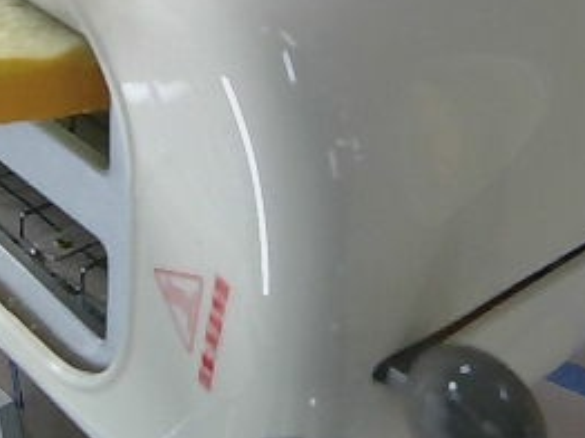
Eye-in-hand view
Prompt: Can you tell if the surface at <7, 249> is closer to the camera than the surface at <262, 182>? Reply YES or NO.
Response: NO

